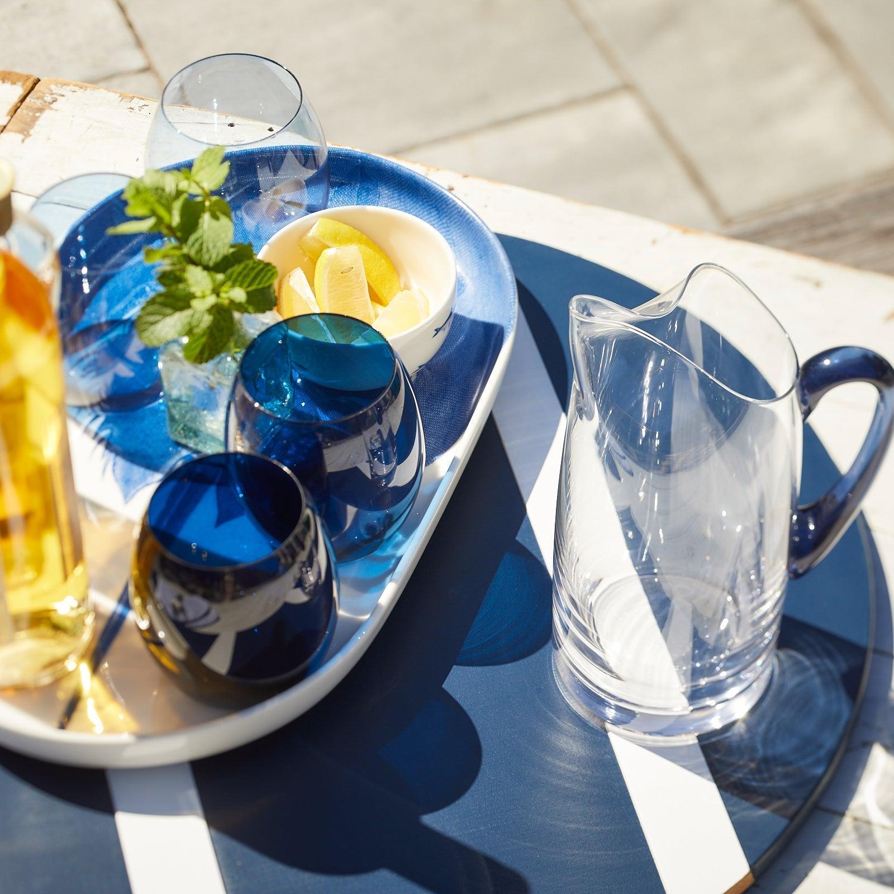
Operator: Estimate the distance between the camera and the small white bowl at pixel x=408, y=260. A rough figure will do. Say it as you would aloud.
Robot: One thousand two millimetres
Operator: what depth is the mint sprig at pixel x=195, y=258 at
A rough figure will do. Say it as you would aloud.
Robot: Eight hundred thirty-eight millimetres
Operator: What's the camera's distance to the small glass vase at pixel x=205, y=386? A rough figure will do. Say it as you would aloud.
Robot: Eight hundred ninety-seven millimetres
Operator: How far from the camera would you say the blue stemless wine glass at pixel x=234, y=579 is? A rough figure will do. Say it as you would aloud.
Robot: Seven hundred fifty-six millimetres
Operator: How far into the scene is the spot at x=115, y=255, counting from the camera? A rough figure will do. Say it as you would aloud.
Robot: Eight hundred seventy-nine millimetres
